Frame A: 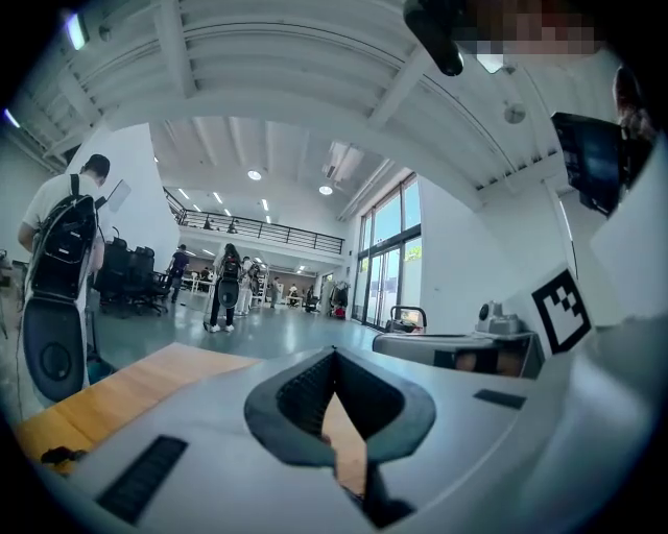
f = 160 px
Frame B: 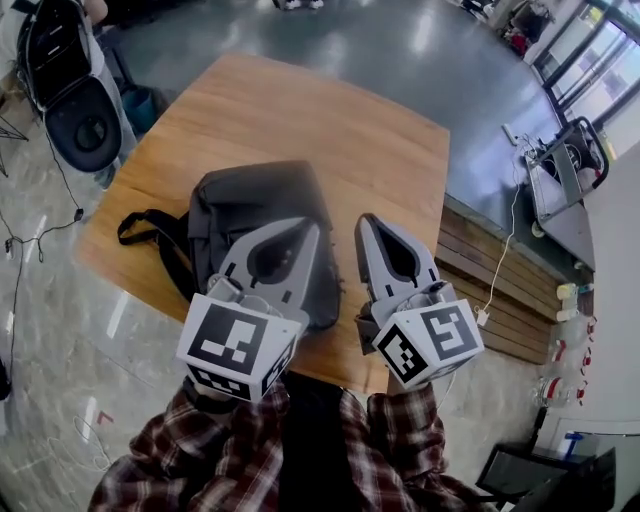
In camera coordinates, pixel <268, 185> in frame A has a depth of 6.11 metres.
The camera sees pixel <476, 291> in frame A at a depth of 1.82 metres.
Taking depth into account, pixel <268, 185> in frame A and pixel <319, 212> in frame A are 2.58 metres apart.
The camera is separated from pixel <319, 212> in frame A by 6.57 metres.
